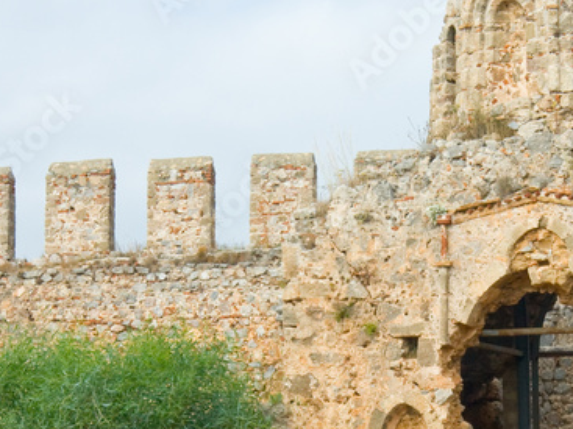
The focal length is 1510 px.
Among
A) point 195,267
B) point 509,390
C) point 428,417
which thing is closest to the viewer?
point 428,417

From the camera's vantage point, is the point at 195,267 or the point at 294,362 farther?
the point at 195,267

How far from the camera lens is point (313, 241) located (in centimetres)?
1371

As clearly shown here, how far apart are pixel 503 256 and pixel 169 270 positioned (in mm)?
8602

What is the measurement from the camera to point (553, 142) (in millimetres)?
12858

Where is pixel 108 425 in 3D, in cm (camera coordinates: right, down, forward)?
(-145, 172, 1231)

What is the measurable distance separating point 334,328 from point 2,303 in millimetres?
8915

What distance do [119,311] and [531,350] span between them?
6.40m

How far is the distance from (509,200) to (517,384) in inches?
189

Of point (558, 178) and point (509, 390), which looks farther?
point (509, 390)

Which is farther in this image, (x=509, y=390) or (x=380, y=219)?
(x=509, y=390)

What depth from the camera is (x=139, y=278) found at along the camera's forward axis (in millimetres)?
20588

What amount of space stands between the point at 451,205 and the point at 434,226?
0.24 m

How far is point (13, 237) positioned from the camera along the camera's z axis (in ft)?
69.2

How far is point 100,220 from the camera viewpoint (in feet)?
67.8

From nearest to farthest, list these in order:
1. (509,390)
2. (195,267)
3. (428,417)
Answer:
(428,417), (509,390), (195,267)

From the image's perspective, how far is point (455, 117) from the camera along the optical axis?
15595mm

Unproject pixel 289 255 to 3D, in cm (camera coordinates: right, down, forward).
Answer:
(3, 37, 1366)

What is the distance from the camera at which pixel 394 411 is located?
42.1 ft

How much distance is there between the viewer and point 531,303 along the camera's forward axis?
16.5 metres

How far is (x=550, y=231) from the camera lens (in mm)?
12524

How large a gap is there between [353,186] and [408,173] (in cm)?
53

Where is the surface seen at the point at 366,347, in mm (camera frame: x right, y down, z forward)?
(691, 1151, 13034)
